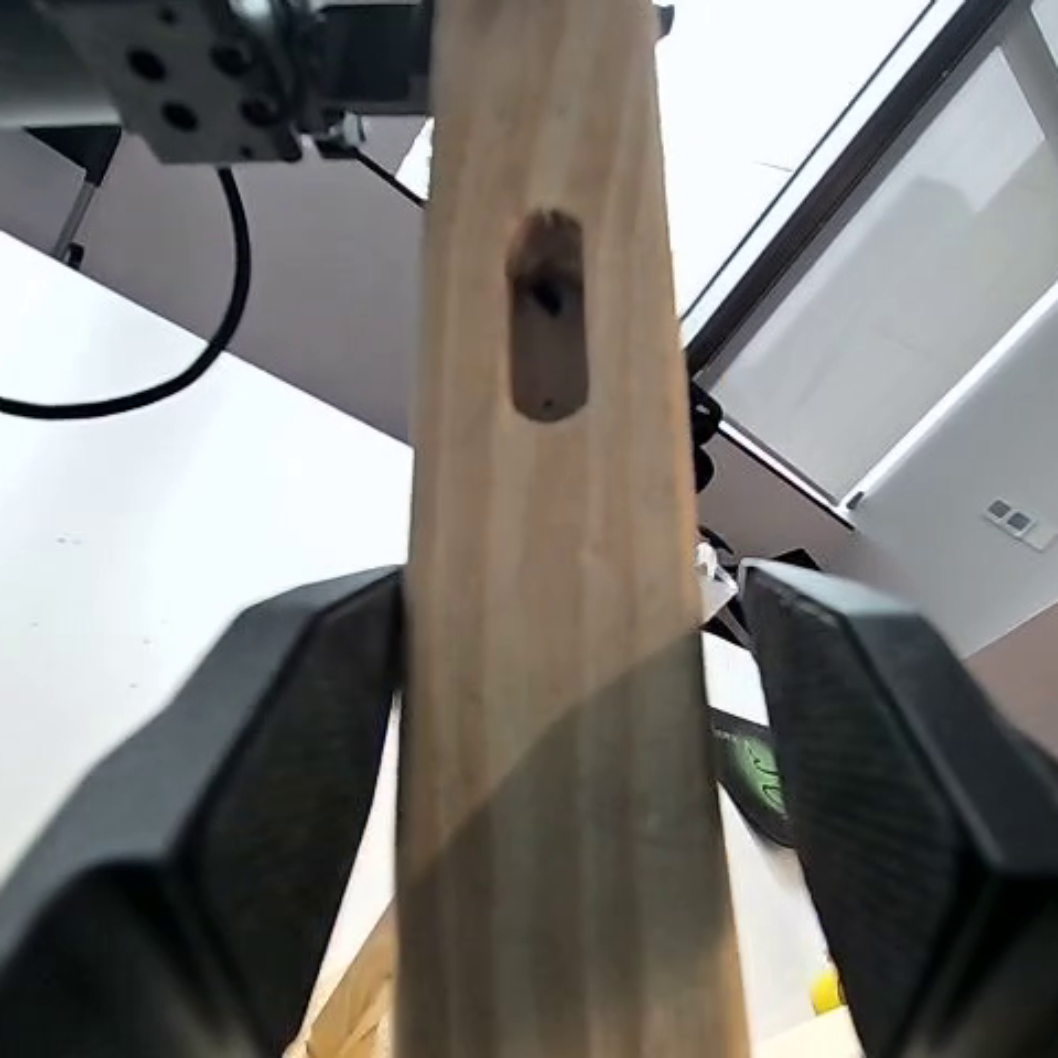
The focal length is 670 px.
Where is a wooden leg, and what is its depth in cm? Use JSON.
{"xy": [565, 924], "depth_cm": 7.9}
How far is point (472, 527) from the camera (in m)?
0.092
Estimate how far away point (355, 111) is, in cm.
18.3
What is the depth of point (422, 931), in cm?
8.0
